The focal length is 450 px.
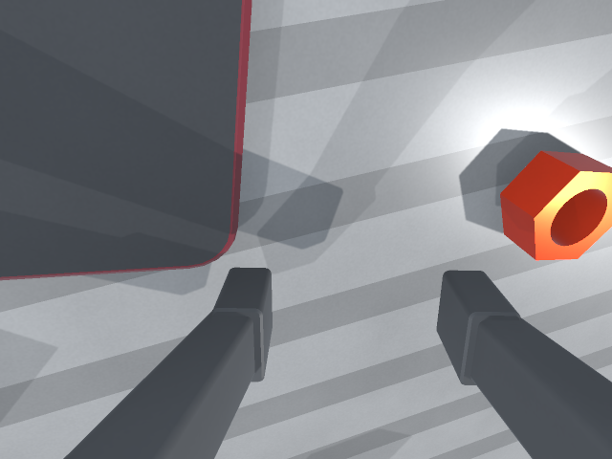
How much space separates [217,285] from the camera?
0.366 ft

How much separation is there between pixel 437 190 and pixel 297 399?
7.8 centimetres

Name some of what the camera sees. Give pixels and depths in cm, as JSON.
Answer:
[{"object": "nut", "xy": [546, 197], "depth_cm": 11.2}]

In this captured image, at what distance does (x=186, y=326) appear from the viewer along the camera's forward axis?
11.5 cm

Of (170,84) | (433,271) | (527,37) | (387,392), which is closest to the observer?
(170,84)

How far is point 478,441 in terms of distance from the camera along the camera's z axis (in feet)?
0.63

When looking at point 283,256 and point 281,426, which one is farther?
point 281,426

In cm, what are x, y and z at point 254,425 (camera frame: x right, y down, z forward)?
(-1.6, 6.2, 14.4)

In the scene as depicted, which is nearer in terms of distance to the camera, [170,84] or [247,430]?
[170,84]

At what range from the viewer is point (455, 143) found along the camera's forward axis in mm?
110

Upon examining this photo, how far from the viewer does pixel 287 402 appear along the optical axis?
0.14 meters

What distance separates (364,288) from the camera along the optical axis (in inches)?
4.98

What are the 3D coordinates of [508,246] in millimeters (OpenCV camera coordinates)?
(60, 5, 135)

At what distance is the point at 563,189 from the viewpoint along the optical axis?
110 millimetres

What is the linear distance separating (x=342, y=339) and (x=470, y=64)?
81mm

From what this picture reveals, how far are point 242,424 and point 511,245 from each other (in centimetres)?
9.8

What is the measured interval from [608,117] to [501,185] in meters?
0.03

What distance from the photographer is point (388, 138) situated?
0.10 metres
